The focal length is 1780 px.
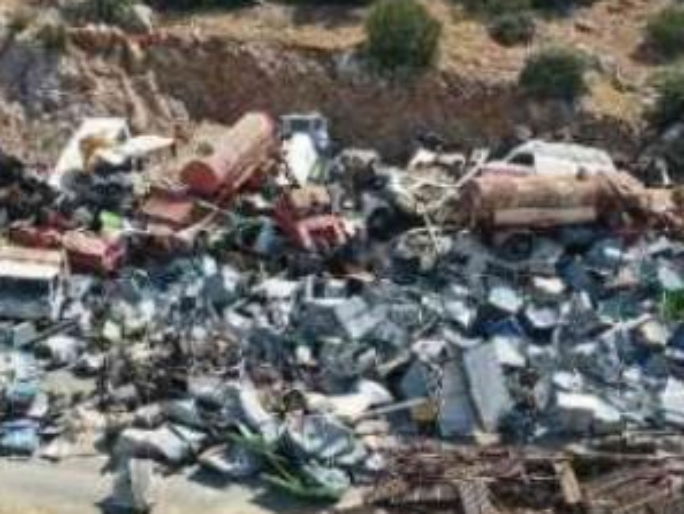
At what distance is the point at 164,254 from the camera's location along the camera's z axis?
113 feet

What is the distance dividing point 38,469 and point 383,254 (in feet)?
28.7

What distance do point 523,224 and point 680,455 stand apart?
6465 millimetres

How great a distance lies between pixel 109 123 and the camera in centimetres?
3845

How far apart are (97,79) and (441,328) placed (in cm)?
1194

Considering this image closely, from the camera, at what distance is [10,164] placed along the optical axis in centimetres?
3602

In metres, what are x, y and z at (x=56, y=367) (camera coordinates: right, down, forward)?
(-5.12, 1.99, 31.71)

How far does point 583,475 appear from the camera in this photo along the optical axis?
2902 centimetres

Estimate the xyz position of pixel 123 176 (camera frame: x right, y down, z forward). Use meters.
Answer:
(-4.47, -1.65, 36.19)

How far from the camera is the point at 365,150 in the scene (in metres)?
39.0

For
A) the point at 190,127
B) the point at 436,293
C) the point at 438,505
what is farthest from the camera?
the point at 190,127

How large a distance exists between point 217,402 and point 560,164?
385 inches

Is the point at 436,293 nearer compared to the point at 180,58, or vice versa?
the point at 436,293

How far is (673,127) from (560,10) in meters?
5.73

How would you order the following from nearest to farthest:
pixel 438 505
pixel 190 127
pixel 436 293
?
1. pixel 438 505
2. pixel 436 293
3. pixel 190 127

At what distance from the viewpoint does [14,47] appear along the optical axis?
40.3 metres

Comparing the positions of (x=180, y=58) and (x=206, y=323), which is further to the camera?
(x=180, y=58)

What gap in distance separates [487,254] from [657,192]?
446cm

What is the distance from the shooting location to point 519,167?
35992 mm

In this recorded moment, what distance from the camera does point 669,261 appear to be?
3407 cm

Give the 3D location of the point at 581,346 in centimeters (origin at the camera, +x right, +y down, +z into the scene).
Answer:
(422, 158, 3173)

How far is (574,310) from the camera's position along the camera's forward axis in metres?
32.5
